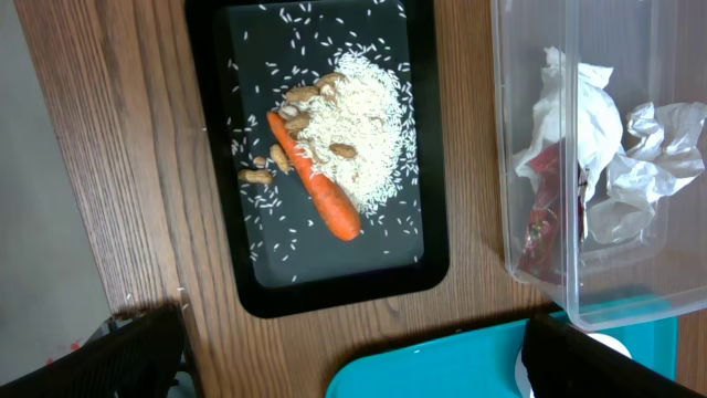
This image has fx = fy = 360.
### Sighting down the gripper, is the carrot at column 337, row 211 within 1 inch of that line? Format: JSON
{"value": false}

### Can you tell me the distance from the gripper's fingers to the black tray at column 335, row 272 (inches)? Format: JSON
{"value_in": 10.0}

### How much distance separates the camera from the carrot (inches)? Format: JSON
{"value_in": 12.2}

